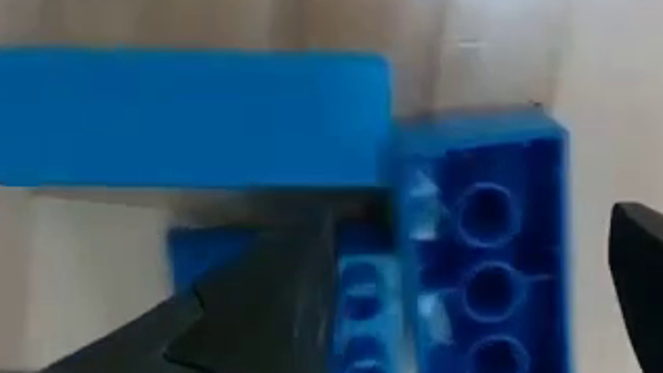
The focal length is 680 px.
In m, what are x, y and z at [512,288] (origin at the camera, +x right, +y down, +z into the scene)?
(0.035, 0.019, 0.129)

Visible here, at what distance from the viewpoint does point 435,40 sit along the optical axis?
0.137 metres

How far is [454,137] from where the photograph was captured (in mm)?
123

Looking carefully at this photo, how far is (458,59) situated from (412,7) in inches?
0.57

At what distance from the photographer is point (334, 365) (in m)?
0.137

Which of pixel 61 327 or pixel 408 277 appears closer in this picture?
pixel 408 277

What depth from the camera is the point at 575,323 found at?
0.158 metres

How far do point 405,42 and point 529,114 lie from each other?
2.9cm

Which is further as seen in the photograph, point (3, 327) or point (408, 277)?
point (3, 327)

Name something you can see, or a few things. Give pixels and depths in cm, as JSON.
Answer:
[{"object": "long blue studded bar", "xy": [175, 116], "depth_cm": 12.7}, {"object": "shorter blue studded brick", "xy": [477, 277], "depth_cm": 13.0}]

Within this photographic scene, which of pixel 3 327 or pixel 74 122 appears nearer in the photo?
pixel 74 122

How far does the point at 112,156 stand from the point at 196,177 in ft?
0.050

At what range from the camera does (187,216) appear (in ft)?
0.488

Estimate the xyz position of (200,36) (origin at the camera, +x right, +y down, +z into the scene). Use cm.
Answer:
(-2.5, -3.0, 13.7)

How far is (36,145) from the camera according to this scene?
128mm

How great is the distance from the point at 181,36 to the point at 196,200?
34mm

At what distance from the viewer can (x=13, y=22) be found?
0.136 meters

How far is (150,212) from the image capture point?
14.8 centimetres
